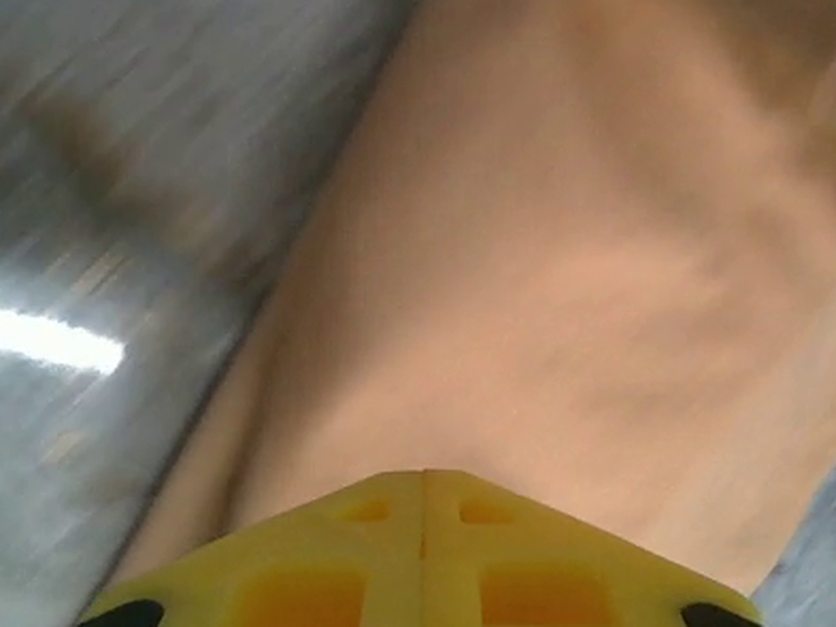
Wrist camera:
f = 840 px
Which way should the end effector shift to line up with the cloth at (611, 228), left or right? right
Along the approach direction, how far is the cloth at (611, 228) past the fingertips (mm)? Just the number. 41
